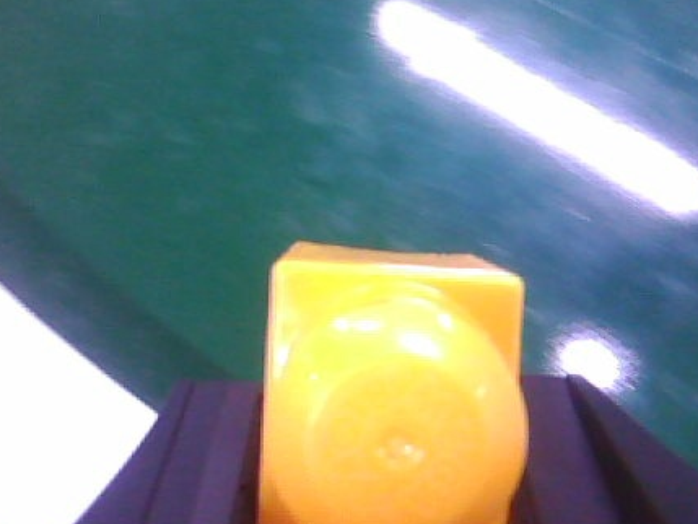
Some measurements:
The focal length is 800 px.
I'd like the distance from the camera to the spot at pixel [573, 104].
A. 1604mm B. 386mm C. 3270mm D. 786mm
B
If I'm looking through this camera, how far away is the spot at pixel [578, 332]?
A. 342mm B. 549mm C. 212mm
A
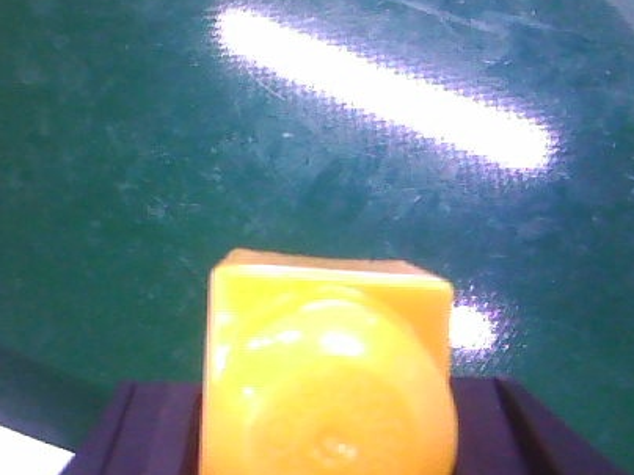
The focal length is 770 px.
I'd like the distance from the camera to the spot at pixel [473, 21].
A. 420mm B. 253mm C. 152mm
A
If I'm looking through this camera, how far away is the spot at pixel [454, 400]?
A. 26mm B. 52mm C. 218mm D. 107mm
D
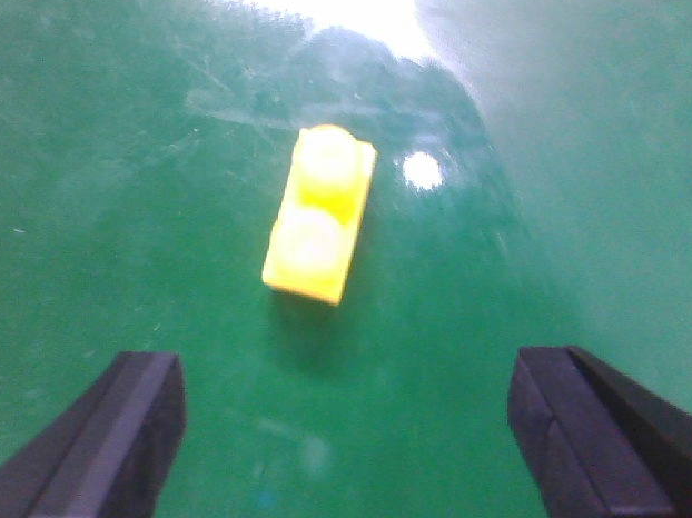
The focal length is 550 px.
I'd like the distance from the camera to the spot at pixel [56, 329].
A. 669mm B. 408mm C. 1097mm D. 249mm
D
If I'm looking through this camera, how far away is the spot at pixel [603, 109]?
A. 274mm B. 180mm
A
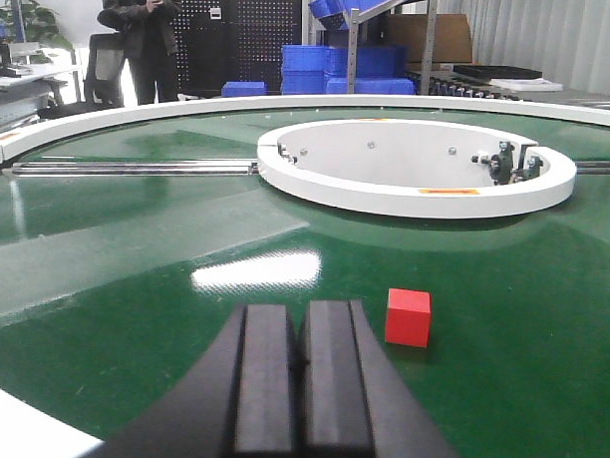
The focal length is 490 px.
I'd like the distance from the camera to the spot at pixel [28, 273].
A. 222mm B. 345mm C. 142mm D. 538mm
D
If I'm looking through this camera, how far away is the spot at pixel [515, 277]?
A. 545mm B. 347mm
A
